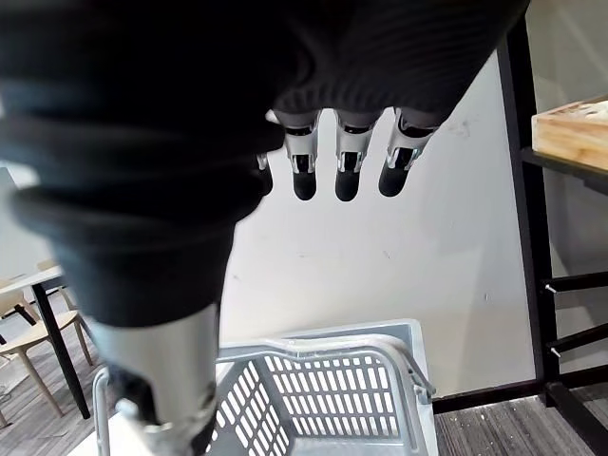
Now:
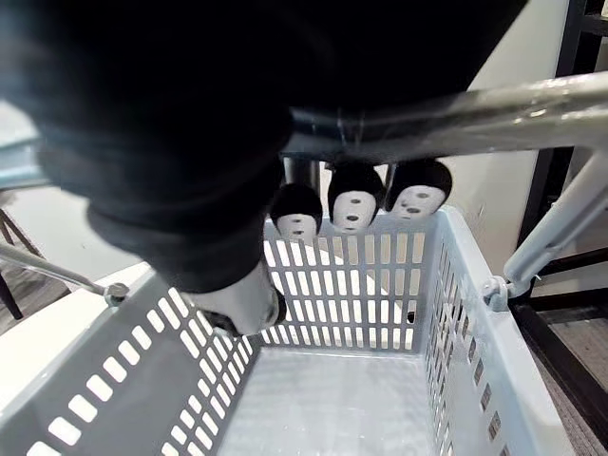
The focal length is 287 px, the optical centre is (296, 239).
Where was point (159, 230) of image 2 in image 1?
on the gripper
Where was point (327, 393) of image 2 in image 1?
out of view
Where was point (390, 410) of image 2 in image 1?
out of view
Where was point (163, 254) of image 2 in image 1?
on the gripper
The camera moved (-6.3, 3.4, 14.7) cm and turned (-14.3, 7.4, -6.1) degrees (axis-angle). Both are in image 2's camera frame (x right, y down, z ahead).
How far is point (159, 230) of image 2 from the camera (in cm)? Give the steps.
Same point in image 1: it moves with the camera, so can't triangulate
Estimated depth ~ 6.0 cm
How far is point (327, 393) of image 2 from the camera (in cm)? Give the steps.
Same point in image 1: out of view, so can't triangulate
Estimated depth ~ 29.4 cm
